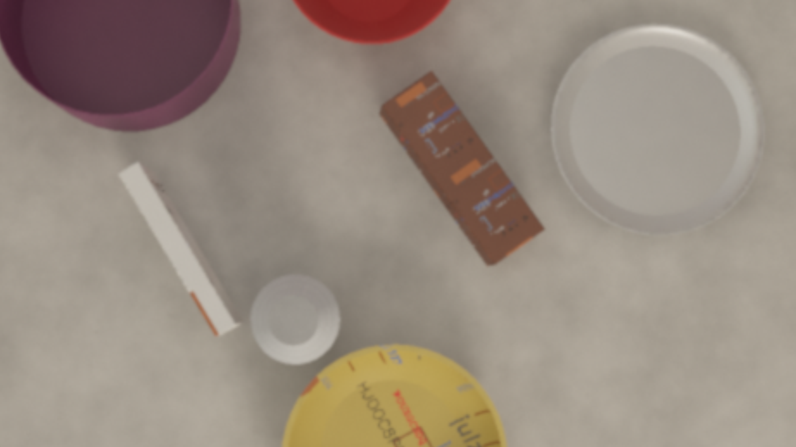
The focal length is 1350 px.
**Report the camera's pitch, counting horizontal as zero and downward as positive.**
86°

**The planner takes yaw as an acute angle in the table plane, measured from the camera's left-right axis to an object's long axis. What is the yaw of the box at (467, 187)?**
55°

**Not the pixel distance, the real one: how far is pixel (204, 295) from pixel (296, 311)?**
8.2 cm

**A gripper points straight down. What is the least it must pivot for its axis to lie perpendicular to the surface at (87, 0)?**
0°

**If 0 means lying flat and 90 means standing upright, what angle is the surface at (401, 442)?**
0°

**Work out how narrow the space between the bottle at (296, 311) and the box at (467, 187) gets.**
10.0 cm

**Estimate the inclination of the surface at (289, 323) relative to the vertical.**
90°

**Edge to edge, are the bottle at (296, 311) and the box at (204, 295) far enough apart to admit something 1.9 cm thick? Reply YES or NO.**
NO

